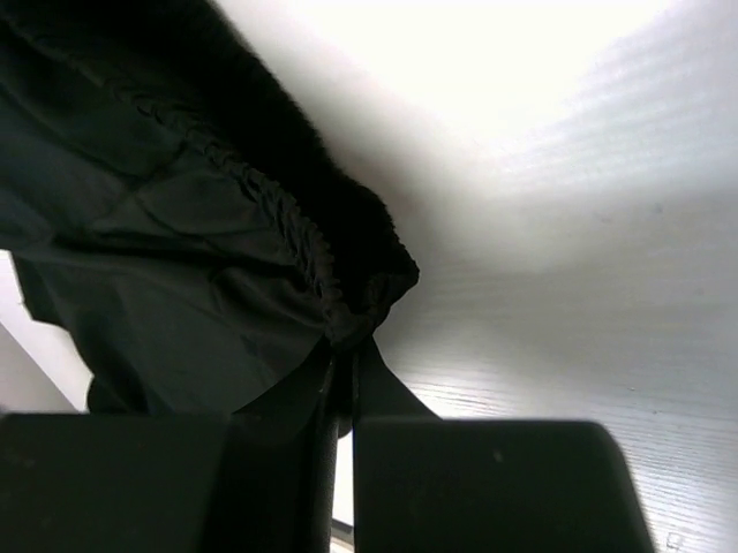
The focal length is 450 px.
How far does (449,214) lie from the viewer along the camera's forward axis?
0.476 ft

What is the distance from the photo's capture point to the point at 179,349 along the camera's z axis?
0.301 m

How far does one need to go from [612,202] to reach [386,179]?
6.8 cm

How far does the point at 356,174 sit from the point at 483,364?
3.39 inches

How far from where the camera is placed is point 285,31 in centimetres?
13.9

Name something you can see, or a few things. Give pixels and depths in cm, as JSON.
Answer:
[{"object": "gathered waistband", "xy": [277, 219], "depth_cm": 16.7}]

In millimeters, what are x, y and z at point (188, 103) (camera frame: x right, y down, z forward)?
(-67, -66, 165)

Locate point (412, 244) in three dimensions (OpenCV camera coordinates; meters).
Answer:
(0.015, -0.014, 0.160)

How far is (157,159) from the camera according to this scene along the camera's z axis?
8.20 inches

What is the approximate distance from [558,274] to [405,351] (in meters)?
0.079

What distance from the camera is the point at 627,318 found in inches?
5.19

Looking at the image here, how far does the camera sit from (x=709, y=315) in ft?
0.390

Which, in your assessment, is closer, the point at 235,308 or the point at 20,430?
the point at 20,430

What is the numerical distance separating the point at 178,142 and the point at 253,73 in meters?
0.060

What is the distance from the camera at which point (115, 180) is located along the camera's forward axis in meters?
0.233

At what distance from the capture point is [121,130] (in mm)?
209

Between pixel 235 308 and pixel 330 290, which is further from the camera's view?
pixel 235 308

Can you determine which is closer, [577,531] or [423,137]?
[577,531]
